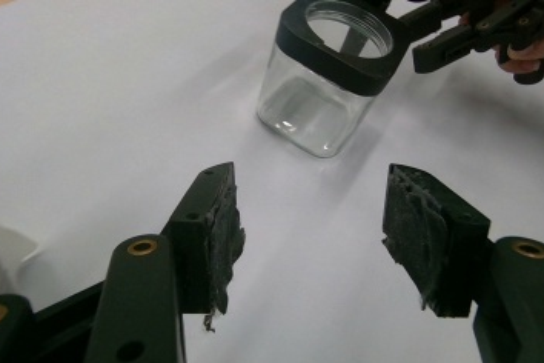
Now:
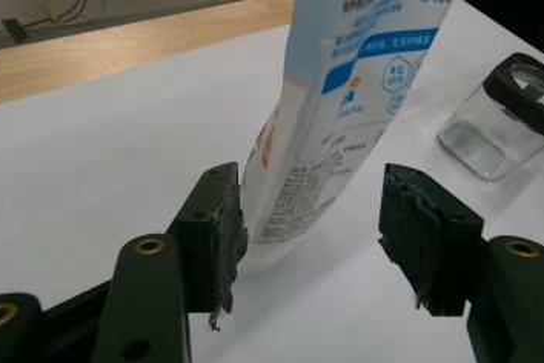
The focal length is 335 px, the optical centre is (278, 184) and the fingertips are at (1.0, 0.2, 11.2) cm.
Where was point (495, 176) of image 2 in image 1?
[334, 148]
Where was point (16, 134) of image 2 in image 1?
out of view
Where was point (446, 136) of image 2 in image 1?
[270, 108]
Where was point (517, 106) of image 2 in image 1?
[319, 63]
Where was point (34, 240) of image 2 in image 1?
out of view
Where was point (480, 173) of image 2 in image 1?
[314, 149]
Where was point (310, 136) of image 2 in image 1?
out of view
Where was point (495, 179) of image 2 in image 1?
[333, 153]
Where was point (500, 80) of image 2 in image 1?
[290, 32]
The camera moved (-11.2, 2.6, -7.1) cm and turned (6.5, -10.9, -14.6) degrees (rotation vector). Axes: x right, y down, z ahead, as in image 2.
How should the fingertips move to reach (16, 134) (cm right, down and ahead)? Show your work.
In image 1: out of view, so can't triangulate
Depth ≈ 22.6 cm
Right of the camera ≈ -17.9 cm
Down from the camera ≈ -3.4 cm
From the fingertips = (right, down, depth) - fingertips = (-17.9, -3.4, 22.6) - (1.0, 0.2, 11.2) = (-18.9, -3.6, 11.4) cm
Between the fingers? no
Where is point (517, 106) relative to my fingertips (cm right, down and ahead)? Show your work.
In image 1: (319, 63)
Lens distortion: small
Corrected for the turn = (319, 63) rotated by (-6.5, 10.9, 14.6) degrees = (408, 122)
Shift in x = 408 - 517 = -109 px
Pixels from centre = 408 - 278 = 130 px
Depth = (focal length · move right - pixels from centre · move ahead) / shift = (335 · (-11.2) - 130 · (-7.1)) / (-109) = (-3752 - (-923)) / (-109) = -2829 / (-109) = 26.0 cm
Right of the camera ≈ 18.8 cm
Down from the camera ≈ -6.1 cm
From the fingertips = (right, down, depth) - fingertips = (18.8, -6.1, 26.0) - (1.0, 0.2, 11.2) = (17.8, -6.3, 14.8) cm
Between the fingers? no
